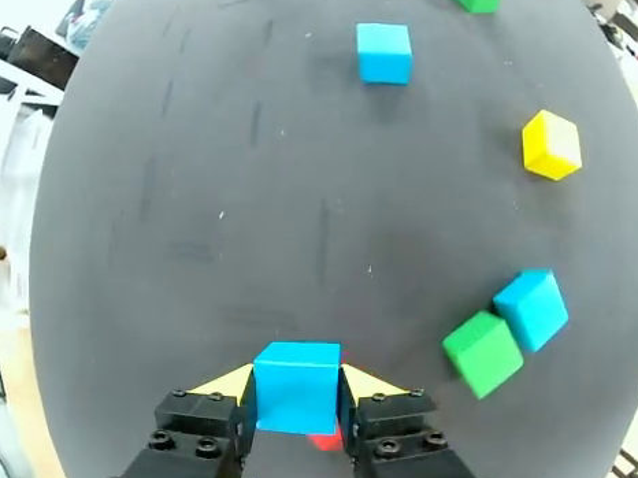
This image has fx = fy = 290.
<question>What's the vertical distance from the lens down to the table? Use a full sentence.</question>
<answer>The lens's height over the table is 158 millimetres.</answer>
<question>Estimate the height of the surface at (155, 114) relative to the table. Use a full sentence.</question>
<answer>Relative to the table, the height of the surface at (155, 114) is 0 millimetres.</answer>
